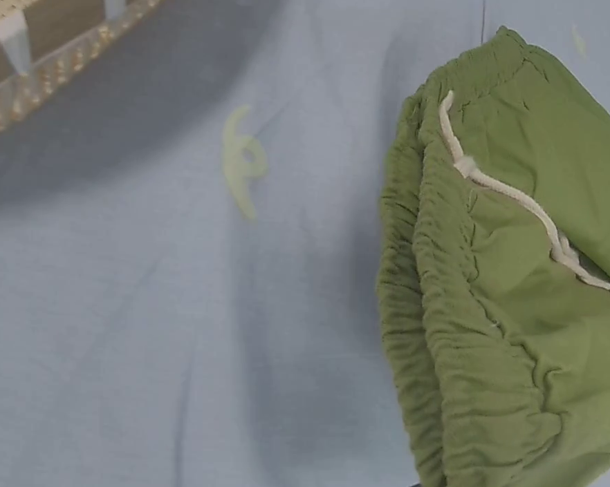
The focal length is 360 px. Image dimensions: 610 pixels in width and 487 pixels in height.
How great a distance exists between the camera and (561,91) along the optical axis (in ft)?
0.738

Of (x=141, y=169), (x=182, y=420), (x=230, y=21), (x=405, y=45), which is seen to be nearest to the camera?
(x=182, y=420)

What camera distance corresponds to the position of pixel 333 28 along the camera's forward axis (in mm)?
208

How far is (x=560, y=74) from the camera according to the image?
23.0 centimetres

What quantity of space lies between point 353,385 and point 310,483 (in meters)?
0.051

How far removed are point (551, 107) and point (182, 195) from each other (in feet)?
0.790

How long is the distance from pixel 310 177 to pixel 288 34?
0.287ft

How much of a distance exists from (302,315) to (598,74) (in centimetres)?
43.7

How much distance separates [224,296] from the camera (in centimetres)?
15.9

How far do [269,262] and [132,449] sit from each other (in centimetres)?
9.7

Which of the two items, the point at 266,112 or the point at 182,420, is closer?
the point at 182,420

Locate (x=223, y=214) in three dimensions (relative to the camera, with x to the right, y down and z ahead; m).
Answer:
(-0.036, -0.013, 0.167)

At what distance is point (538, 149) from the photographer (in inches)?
7.75

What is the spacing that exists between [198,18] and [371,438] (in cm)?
23.1

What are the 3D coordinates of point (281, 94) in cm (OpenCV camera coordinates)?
(-1.5, -7.6, 18.8)

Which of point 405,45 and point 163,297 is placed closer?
point 163,297

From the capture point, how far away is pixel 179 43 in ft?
0.590

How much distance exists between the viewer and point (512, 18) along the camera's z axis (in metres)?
0.276

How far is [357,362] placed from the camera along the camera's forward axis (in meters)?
0.165

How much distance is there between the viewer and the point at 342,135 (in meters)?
0.193

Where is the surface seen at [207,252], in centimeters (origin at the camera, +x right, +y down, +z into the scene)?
(-4.2, 0.3, 16.2)

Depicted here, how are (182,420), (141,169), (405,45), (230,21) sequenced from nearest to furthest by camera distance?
(182,420), (141,169), (230,21), (405,45)

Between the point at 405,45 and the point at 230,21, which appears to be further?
the point at 405,45
